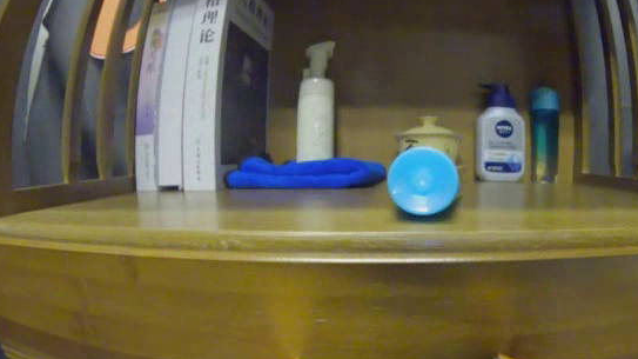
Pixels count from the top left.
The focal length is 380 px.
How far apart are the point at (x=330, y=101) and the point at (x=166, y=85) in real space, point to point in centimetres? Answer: 19.5 centimetres
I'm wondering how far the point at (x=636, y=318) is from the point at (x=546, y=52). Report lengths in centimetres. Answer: 45.8 centimetres
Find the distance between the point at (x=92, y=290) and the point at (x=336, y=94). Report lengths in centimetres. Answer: 40.3 centimetres
